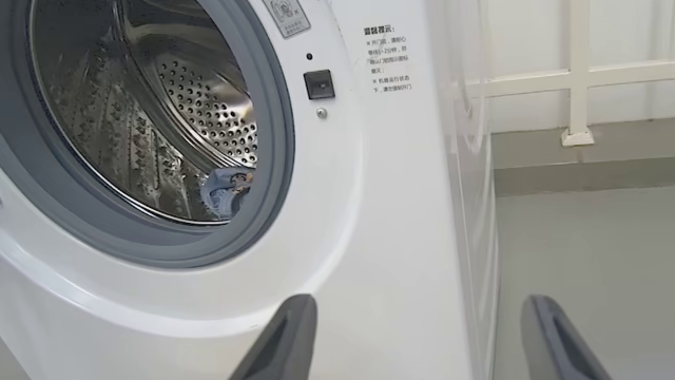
[INFO] estimated depth of the surface at x=40, y=270: 62.5 centimetres
[INFO] the surface at x=633, y=82 or the surface at x=286, y=98 farther away: The surface at x=633, y=82
[INFO] measured depth of the surface at x=331, y=118: 43.9 centimetres
[INFO] the surface at x=662, y=227 or the surface at x=516, y=55 farther away: The surface at x=516, y=55
[INFO] depth of the surface at x=528, y=32: 111.3 centimetres
